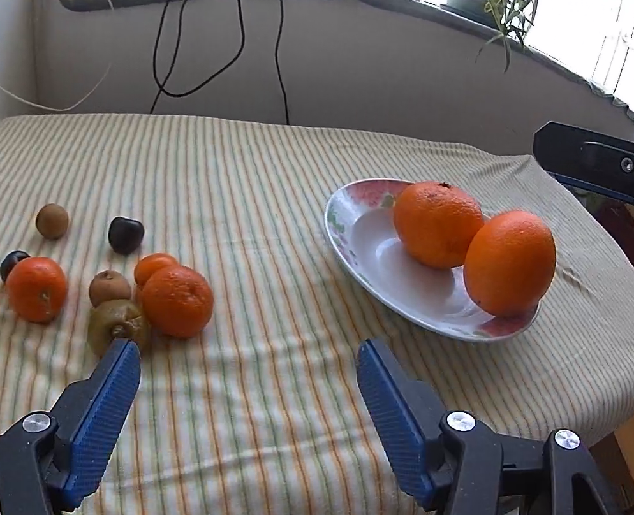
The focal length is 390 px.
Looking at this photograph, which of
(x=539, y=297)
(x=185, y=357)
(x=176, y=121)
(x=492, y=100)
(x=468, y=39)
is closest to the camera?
(x=185, y=357)

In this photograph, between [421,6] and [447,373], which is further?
[421,6]

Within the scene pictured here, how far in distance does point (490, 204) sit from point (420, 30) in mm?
323

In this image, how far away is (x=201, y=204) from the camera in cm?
29.9

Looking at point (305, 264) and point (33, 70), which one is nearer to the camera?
point (305, 264)

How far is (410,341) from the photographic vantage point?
238 mm

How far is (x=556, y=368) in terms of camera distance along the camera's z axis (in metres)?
0.250

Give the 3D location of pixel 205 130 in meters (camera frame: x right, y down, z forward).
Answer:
(-0.117, -0.137, 0.391)

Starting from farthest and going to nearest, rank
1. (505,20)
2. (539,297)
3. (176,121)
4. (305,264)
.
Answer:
1. (505,20)
2. (176,121)
3. (305,264)
4. (539,297)

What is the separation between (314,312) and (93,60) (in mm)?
483

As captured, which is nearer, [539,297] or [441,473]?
[441,473]

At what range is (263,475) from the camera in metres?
0.155

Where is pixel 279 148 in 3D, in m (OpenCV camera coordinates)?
(-0.038, -0.116, 0.402)

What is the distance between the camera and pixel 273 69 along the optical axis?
1.730 ft

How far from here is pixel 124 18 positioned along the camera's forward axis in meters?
0.417

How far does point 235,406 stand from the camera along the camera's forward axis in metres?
0.179

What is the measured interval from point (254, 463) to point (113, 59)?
53.5 cm

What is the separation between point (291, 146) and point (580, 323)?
1.137 ft

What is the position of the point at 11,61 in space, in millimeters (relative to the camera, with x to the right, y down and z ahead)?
(-384, -258, 343)

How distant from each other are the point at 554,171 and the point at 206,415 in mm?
182

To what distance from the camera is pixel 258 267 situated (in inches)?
10.19

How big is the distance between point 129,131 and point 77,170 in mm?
89

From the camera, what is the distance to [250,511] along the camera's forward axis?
0.143 meters
